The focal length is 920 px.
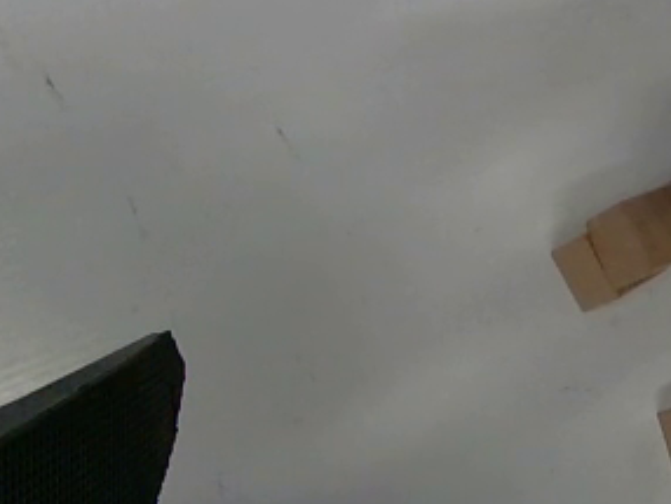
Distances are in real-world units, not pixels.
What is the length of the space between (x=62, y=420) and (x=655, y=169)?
13.78 inches

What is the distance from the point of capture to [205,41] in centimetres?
37.5

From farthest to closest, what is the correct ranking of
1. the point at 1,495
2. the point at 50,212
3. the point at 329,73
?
the point at 329,73, the point at 50,212, the point at 1,495

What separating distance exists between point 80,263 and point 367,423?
0.388ft

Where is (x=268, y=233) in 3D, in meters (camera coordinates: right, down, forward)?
(-0.024, -0.007, 0.360)

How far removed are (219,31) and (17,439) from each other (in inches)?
11.53

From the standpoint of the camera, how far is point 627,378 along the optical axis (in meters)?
0.38

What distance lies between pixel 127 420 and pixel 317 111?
25.8cm

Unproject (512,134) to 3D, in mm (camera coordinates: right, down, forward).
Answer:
(78, -51, 396)

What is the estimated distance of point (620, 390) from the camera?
377 millimetres

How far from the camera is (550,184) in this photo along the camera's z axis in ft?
1.29

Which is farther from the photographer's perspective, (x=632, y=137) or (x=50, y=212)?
(x=632, y=137)

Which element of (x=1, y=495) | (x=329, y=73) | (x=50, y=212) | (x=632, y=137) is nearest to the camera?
(x=1, y=495)

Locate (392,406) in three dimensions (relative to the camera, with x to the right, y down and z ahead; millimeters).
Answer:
(23, 59, 353)

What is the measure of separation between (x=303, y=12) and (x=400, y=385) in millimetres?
159

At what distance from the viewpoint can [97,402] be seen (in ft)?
0.41

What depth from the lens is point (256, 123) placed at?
371mm

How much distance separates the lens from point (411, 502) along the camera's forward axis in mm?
345

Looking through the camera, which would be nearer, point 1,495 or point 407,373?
point 1,495

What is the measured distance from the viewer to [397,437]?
1.150 feet

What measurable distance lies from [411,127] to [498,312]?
0.09 metres

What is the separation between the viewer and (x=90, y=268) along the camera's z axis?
342mm
